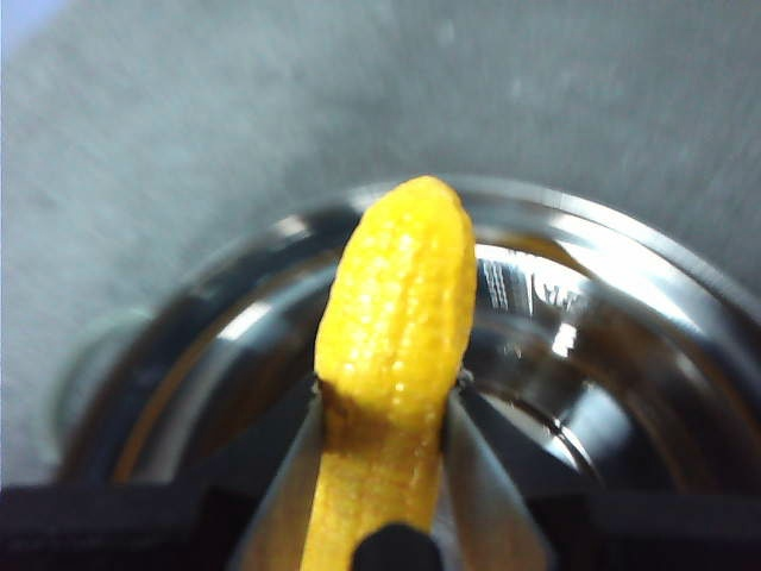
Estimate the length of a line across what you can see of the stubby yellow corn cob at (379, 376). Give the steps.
Physical span ≈ 3.2 cm
Edge pixels: (314, 363), (449, 391)
Span in the image = √((449 − 314)² + (391 − 363)²) = 138 px
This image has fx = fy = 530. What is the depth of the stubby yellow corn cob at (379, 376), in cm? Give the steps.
Distance = focal length × physical span ÷ span in the image = 530 × 3.2 ÷ 138 = 12.3 cm
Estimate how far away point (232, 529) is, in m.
0.07
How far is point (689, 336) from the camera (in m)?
0.18
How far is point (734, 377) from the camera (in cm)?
16.9
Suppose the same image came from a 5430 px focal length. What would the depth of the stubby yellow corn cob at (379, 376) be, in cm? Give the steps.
Distance = focal length × physical span ÷ span in the image = 5430 × 3.2 ÷ 138 = 125.9 cm
